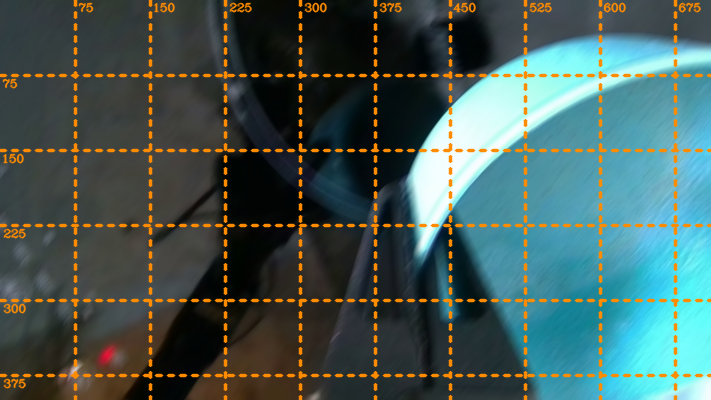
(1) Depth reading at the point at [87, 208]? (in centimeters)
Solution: 18.7 cm.
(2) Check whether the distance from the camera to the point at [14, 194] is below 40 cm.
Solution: Yes.
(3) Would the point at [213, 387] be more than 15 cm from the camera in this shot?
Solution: Yes.
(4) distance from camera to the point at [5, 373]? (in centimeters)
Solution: 19.3 cm.
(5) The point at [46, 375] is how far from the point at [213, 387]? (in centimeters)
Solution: 7.4 cm.
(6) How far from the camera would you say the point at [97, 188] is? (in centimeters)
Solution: 18.8 cm.
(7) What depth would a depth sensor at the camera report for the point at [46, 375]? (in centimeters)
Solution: 18.9 cm.
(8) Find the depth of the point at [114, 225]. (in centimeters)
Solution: 19.1 cm.
